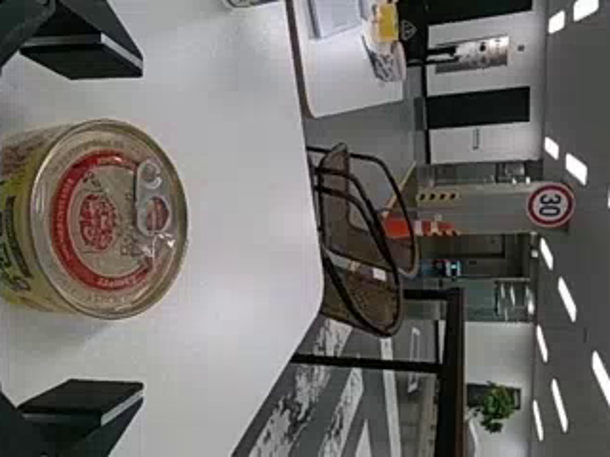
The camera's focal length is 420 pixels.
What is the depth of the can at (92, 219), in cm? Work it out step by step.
Real size ≈ 6.9 cm
Opposite edges: (92, 122), (92, 315)
Apparent size = 315 - 122 = 193 px
Depth = focal length × real size / apparent size = 420 × 6.9 / 193 = 15.0 cm
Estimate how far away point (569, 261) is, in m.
6.539
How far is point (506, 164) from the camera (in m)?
7.938
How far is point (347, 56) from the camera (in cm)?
98.4
